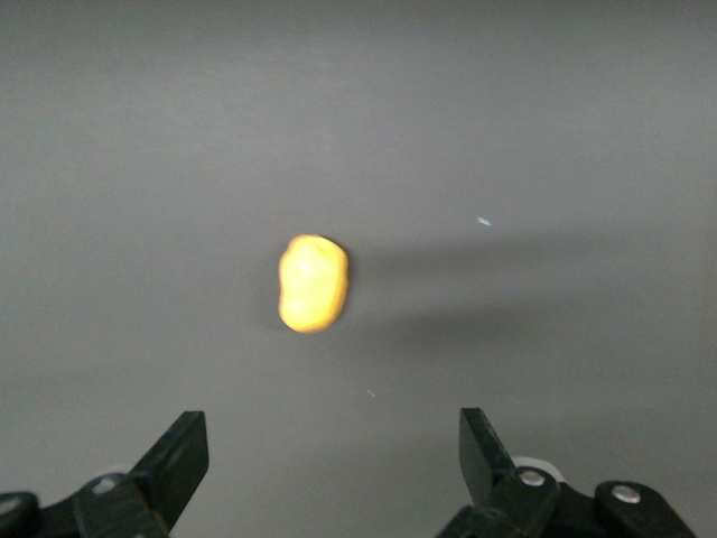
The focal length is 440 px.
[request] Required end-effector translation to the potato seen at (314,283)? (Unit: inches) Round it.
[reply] Left 1 inch; up 1 inch; forward 9 inches.
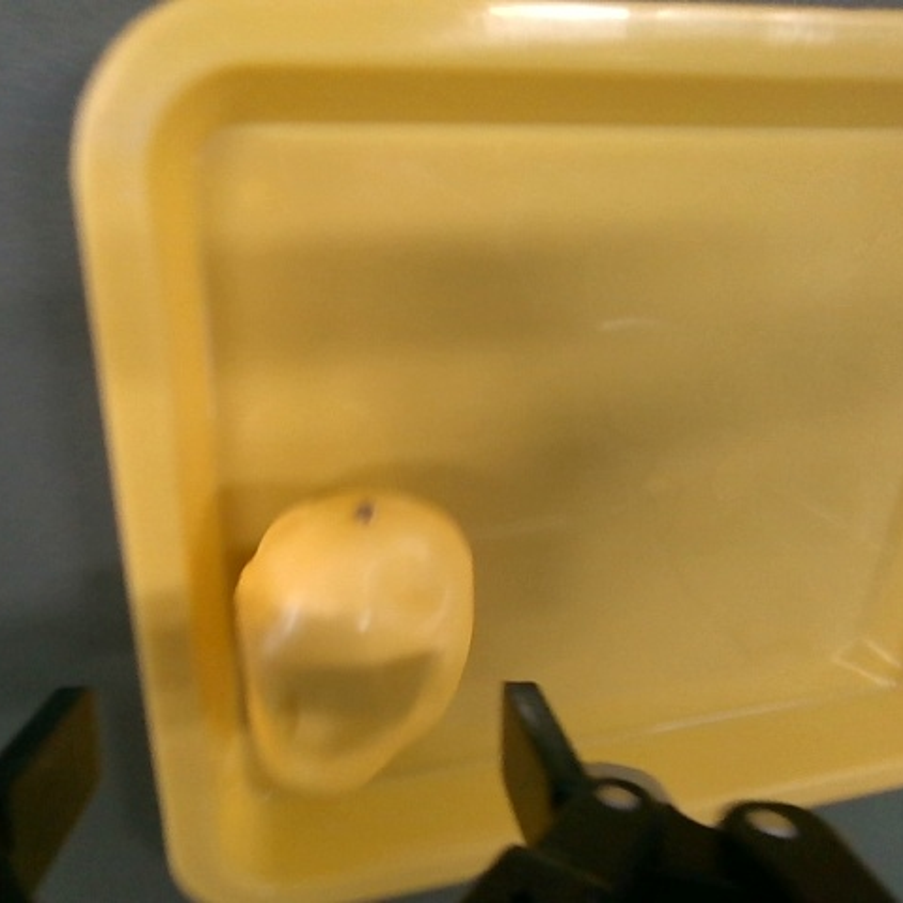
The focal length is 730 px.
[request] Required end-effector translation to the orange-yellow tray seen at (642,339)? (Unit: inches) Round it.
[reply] Right 4 inches; up 4 inches; forward 2 inches.
